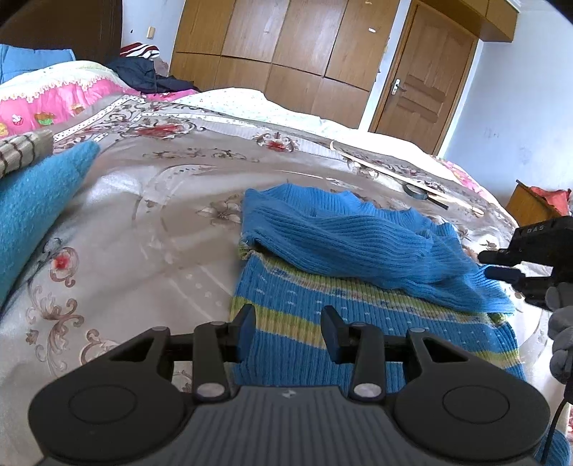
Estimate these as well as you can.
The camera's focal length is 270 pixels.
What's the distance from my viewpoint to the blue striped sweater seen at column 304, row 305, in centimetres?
about 20.2cm

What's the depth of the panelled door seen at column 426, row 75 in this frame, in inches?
about 82.5in

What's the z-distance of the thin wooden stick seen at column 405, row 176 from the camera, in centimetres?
about 66.7cm

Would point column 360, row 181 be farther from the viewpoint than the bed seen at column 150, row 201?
yes

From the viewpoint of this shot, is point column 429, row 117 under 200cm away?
no

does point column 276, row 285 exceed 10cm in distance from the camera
yes

